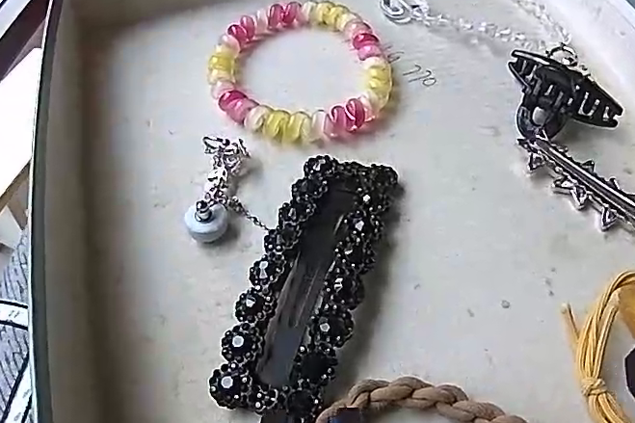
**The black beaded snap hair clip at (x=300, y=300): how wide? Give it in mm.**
The black beaded snap hair clip at (x=300, y=300) is approximately 28 millimeters in width.

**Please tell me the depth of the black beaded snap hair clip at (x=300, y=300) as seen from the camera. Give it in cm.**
Looking through the camera, the black beaded snap hair clip at (x=300, y=300) is about 14.4 centimeters away.

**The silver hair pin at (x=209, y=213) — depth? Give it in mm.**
Relative to the camera, the silver hair pin at (x=209, y=213) sits at a depth of 160 millimeters.

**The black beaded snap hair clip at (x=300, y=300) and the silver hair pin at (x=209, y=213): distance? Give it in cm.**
The distance separating the black beaded snap hair clip at (x=300, y=300) and the silver hair pin at (x=209, y=213) is roughly 3.7 centimeters.

